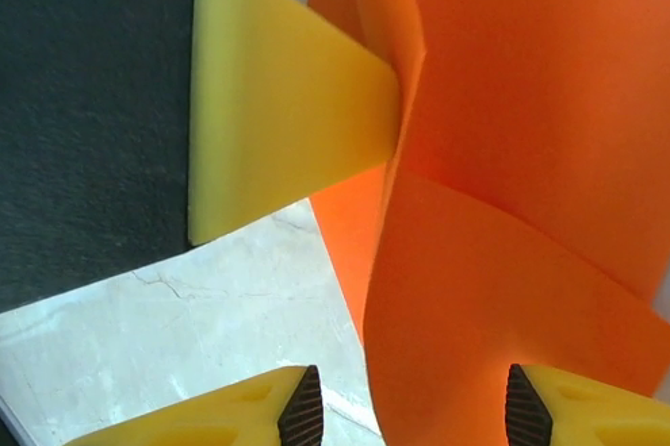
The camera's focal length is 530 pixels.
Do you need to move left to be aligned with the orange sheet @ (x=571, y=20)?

no

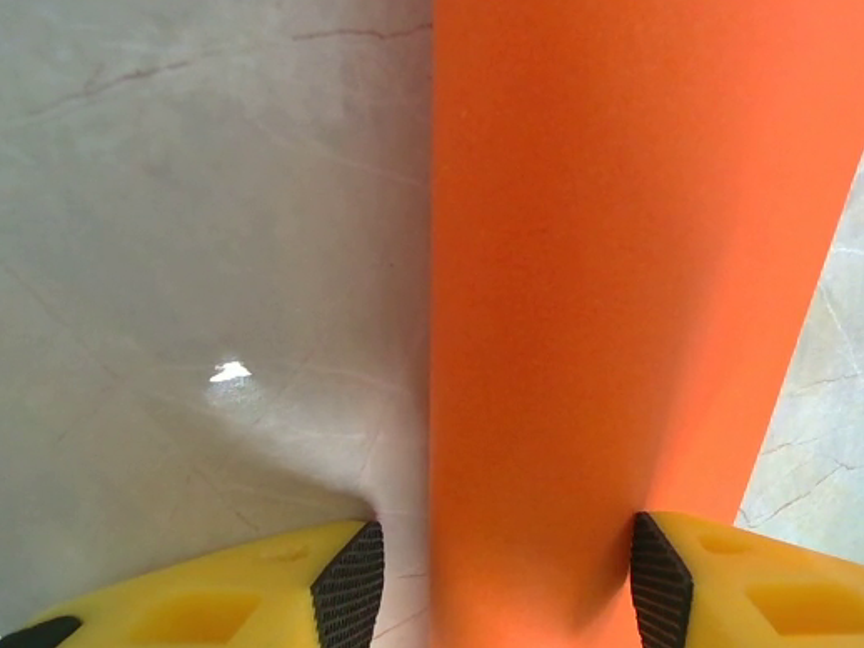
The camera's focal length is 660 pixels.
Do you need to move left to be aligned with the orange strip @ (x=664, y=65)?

no

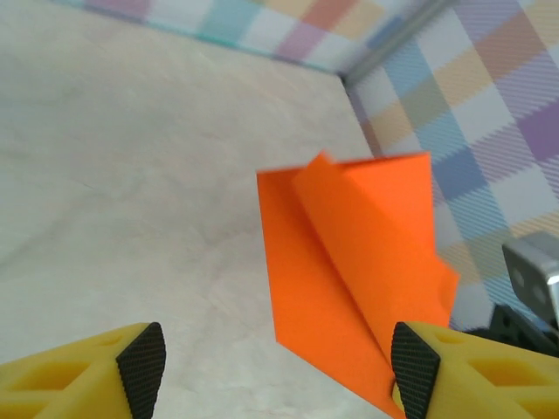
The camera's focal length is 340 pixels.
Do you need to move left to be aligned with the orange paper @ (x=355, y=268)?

no

